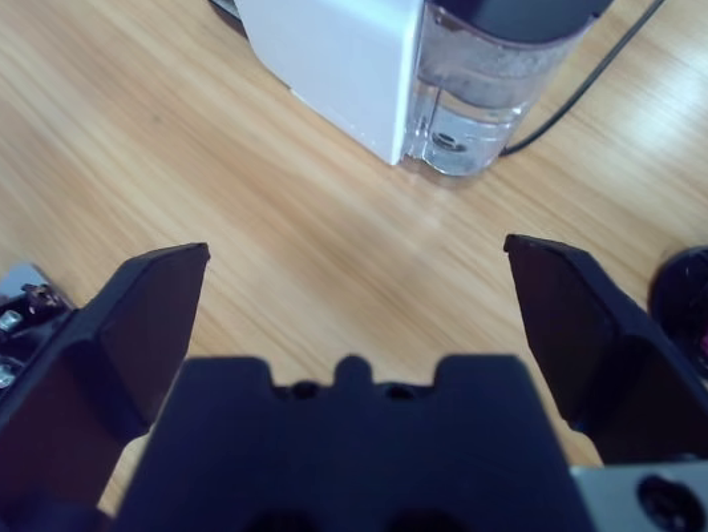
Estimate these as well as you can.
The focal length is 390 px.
Need depth of point (258, 165) from the camera. In mm, please.
Roughly 359 millimetres
What's the camera's distance to point (671, 307) in mm?
Roughly 305 millimetres
Give the depth of point (315, 121) relative to the camera. In mm, please.
Roughly 367 millimetres
does the camera sit more than 400 millimetres from point (32, 323)
Reply YES or NO.
NO
What's the depth to point (246, 161) in mm?
Roughly 360 millimetres
I want to know how far point (246, 161) is from point (299, 293). In mm, please.
Roughly 132 millimetres
How far away from the viewer does point (299, 293) sit in mm?
Roughly 329 millimetres
How far are point (258, 165) and point (671, 307) from each other in mm?
Roughly 363 millimetres
